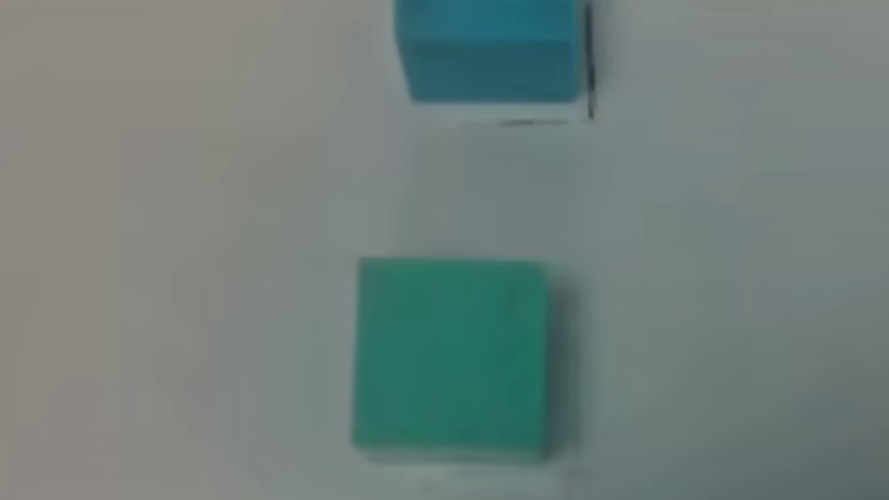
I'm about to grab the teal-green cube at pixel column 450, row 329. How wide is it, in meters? 0.039
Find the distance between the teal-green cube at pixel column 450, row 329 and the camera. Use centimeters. 29.6
